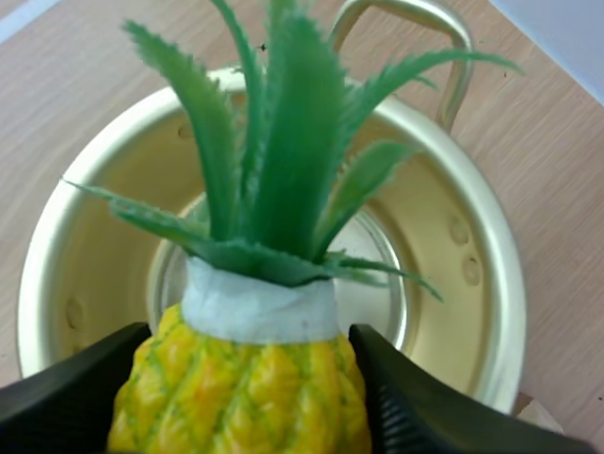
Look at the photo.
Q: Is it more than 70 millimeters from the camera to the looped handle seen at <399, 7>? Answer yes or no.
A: yes
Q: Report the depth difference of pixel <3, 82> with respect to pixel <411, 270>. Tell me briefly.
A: Along the optical axis, pixel <3, 82> is offset behind pixel <411, 270> by 30 millimeters.
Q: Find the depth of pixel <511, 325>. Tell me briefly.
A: Along the camera's viewing axis, pixel <511, 325> is 128 millimeters out.
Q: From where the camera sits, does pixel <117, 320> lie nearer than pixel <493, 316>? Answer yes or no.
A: no
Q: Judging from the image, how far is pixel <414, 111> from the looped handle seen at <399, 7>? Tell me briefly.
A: The distance separating pixel <414, 111> and the looped handle seen at <399, 7> is roughly 33 millimeters.
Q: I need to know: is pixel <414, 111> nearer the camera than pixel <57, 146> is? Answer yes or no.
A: yes
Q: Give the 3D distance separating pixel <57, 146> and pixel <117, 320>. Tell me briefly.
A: The straight-line distance between pixel <57, 146> and pixel <117, 320> is 105 millimeters.
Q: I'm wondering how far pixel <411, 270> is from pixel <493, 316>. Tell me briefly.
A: Going straight from pixel <493, 316> to pixel <411, 270> covers 58 millimeters.
